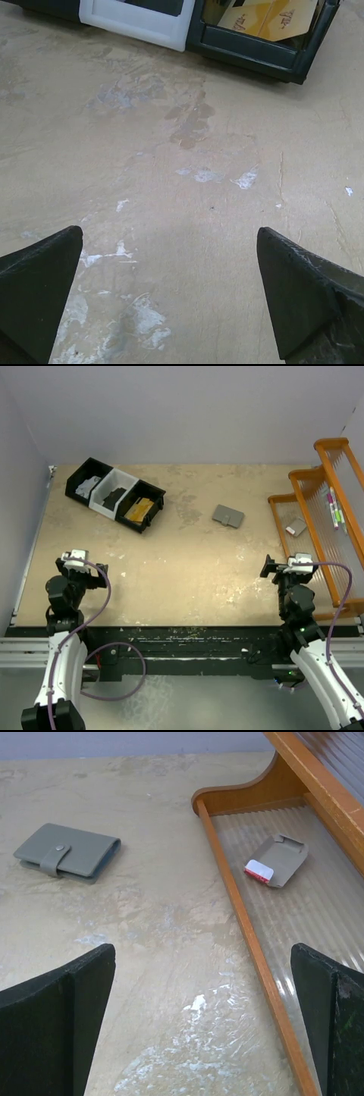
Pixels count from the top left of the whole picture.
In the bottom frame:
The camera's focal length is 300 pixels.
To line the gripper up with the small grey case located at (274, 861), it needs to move 8.7 cm right.
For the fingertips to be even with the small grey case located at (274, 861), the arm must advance 19.8 cm.
